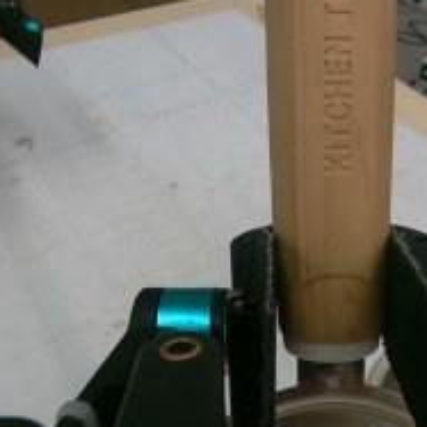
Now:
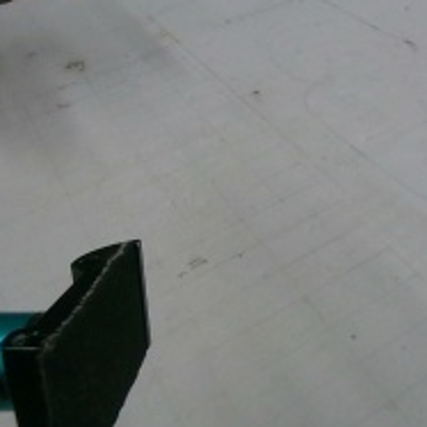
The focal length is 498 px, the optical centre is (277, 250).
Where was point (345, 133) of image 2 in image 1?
[237, 227]
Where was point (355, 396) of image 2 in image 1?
hidden
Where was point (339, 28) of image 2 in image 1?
[244, 132]
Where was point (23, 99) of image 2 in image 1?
out of view
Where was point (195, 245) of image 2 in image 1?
[117, 311]
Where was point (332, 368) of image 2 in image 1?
hidden
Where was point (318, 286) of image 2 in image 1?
hidden
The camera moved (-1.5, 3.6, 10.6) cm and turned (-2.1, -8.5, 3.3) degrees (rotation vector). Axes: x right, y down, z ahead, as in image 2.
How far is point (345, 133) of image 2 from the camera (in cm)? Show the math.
In image 1: (237, 227)
Lens distortion: small
With the camera's turn undone = (237, 227) rotated by (2.1, 8.5, -3.3) degrees = (309, 209)
Shift in y = 209 - 133 = 76 px
Pixels from centre = 209 - 250 = -41 px
Depth = (focal length * move down - pixels from centre * move ahead) / shift = (498 * 3.6 - (-41) * 10.6) / 76 = (1792.8 - (-434.6)) / 76 = 2227.4 / 76 = 29.3 cm
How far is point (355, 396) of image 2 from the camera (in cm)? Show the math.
In image 1: hidden, so can't triangulate
Estimated depth: about 18.8 cm
